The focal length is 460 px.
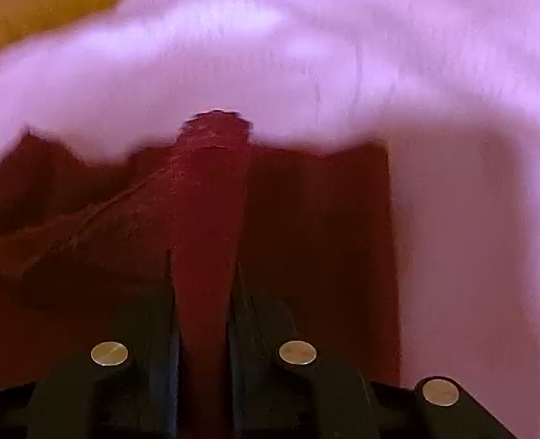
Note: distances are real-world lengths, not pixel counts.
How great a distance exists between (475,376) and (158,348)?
12.7 centimetres

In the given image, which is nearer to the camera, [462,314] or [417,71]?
[462,314]

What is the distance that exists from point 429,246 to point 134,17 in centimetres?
30.4

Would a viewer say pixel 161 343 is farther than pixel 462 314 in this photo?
No

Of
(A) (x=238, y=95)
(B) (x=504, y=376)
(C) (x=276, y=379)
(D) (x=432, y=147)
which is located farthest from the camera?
(A) (x=238, y=95)

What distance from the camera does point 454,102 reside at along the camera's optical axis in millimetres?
224

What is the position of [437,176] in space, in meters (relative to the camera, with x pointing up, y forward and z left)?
(0.018, 0.205, -0.078)

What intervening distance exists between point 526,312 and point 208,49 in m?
0.253

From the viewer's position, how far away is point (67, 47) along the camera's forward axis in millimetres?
359

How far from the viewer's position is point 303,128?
0.240m

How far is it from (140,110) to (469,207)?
0.676 feet

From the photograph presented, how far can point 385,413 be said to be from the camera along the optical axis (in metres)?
0.080

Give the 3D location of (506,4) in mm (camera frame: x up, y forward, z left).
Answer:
(132, 255, -163)

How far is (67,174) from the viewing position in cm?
23.9

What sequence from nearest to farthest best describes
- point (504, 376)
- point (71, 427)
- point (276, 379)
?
point (71, 427), point (276, 379), point (504, 376)

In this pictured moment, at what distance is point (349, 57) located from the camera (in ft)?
0.853

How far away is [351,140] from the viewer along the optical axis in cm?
22.9

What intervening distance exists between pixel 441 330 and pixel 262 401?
0.376ft

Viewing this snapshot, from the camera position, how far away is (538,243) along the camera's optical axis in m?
0.174

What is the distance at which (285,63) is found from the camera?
10.68 inches

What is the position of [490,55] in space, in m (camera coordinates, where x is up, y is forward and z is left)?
(0.089, 0.236, -0.131)

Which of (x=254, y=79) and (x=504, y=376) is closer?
(x=504, y=376)
